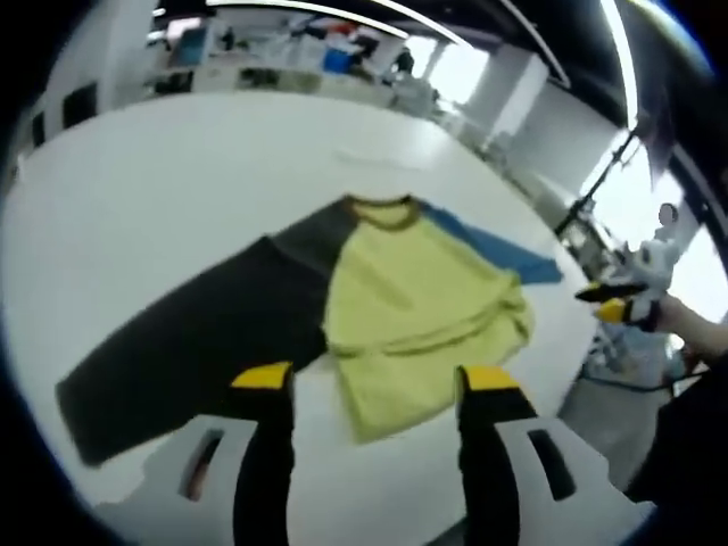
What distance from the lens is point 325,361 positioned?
19.4cm

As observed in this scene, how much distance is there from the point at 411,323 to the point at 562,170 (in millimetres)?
4653

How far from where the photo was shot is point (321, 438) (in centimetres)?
14.9

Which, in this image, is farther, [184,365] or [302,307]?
[302,307]

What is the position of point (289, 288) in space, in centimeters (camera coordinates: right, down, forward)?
(-8.3, 2.2, 22.6)

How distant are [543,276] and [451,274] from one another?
0.957 feet

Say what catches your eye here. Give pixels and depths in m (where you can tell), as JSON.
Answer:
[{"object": "dark grey sleeve", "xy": [193, 341], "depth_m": 0.155}, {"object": "white table", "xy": [171, 171]}, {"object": "long-sleeved shirt", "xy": [421, 296], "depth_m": 0.274}, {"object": "blue sleeve", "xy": [501, 245], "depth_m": 0.447}]

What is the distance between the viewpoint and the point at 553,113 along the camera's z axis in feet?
9.290

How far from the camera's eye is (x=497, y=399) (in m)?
0.070

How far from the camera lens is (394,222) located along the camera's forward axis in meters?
0.353

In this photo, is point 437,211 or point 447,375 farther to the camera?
point 437,211

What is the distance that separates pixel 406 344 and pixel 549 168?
4.716m

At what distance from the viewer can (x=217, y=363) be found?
0.506ft

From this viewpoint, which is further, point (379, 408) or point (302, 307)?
point (302, 307)

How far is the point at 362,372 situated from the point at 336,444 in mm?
66

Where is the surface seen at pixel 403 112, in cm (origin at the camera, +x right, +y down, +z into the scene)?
(29.8, -157.0, 210.1)

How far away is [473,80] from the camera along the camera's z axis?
3323 millimetres

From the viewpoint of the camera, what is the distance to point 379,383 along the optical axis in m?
0.187
